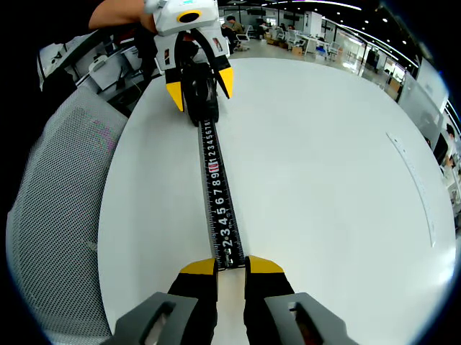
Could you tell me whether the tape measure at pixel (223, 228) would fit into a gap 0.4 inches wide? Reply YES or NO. NO.
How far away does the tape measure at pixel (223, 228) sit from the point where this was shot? ~0.124 metres.
